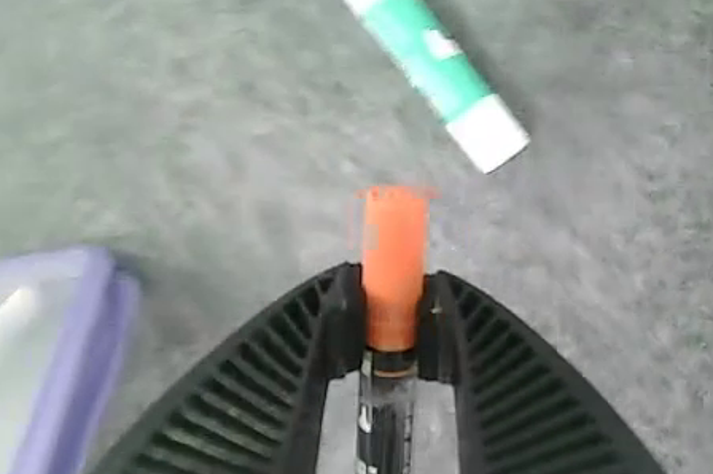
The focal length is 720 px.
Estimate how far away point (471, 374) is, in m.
0.11
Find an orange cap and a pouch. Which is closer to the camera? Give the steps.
Orange cap: at (392, 245), depth ≈ 12.3 cm
Pouch: at (16, 380), depth ≈ 28.3 cm
Depths: 12.3 < 28.3
Closer to the camera: orange cap
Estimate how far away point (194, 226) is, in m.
0.27
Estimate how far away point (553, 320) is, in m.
0.27
